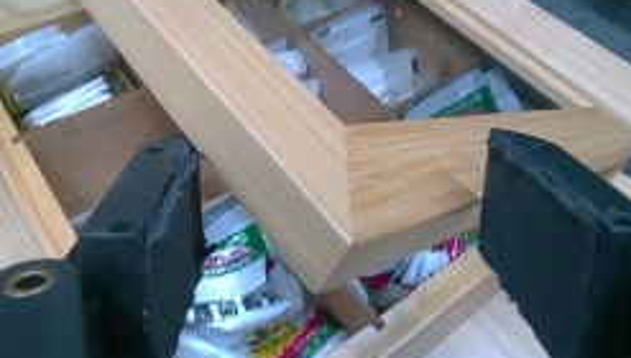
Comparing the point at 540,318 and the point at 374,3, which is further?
the point at 374,3

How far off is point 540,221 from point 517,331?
0.218 metres

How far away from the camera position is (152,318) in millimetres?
70

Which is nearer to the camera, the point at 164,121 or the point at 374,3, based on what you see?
the point at 164,121

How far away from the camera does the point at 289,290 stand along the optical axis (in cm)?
20.0

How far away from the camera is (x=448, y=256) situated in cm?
21.8

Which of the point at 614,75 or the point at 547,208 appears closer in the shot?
the point at 547,208

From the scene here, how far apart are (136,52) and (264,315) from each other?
10.9cm

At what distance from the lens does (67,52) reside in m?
0.261

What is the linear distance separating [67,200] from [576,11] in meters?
1.724

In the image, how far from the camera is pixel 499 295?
0.289 m

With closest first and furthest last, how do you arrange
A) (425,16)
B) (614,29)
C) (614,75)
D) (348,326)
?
(348,326) → (425,16) → (614,75) → (614,29)

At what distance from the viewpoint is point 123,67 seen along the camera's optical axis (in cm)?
28.8

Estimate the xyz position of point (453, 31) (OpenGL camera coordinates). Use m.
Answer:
(0.074, 0.079, -0.294)

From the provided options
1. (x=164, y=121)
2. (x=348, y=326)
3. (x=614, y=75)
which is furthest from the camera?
(x=614, y=75)

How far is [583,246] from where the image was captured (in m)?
0.072

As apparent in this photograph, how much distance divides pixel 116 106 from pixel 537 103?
19.8 centimetres

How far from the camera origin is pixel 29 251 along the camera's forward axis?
26.8 centimetres

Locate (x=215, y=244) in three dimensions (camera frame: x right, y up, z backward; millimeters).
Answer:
(-37, -24, -207)

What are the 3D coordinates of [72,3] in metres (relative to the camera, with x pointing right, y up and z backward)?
(-0.123, 0.089, -0.270)

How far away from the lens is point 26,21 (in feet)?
0.841

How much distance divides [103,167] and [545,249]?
222 millimetres

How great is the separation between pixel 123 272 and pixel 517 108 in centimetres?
24.4
